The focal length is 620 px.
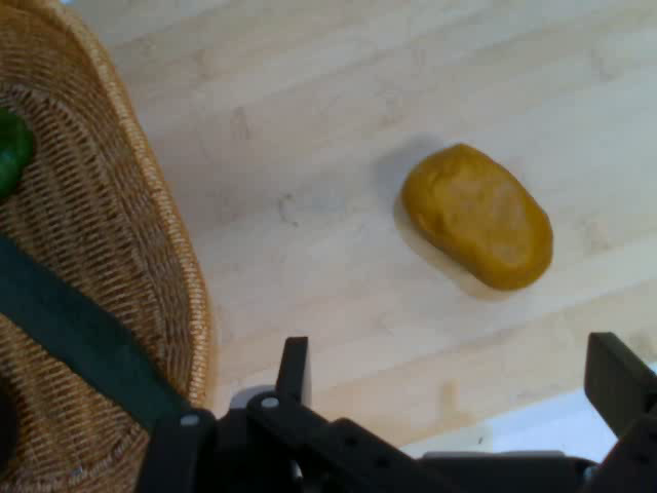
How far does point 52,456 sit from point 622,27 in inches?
17.92

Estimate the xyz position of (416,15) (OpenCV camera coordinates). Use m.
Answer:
(0.058, -0.152, 0.414)

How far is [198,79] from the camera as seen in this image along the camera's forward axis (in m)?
0.427

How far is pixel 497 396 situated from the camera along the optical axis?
37.6cm

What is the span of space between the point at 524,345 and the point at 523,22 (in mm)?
207

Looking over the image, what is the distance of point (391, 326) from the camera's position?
38.9 cm

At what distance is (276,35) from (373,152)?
10.6 cm

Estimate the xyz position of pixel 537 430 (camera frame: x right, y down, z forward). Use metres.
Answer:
(0.123, 0.110, 0.371)

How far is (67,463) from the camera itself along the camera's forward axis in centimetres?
40.2

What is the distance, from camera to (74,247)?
1.356ft

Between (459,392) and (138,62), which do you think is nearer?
(459,392)

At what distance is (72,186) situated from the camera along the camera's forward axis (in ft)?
1.371

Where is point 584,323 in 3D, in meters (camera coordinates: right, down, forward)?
(0.153, 0.046, 0.375)

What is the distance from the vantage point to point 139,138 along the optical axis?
33.6 centimetres

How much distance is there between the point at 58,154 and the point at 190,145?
89 mm

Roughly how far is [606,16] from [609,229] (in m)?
0.137

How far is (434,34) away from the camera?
1.347 ft

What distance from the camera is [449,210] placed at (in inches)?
13.54

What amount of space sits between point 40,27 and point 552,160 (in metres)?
0.333
